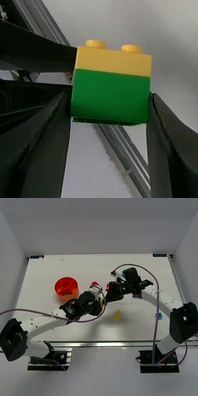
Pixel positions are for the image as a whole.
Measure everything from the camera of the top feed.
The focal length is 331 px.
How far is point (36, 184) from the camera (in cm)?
8.3
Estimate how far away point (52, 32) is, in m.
0.46
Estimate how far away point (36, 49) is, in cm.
17.3
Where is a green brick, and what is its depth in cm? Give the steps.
Pixel: (110, 97)
Edges: (71, 94), (147, 100)
Size in pixels = sqrt((147 - 71)^2 + (100 - 94)^2) = 76 px
Physical size ≈ 3.1 cm
Depth = focal length * physical size / size in pixels = 331 * 3.1 / 76 = 13.5 cm
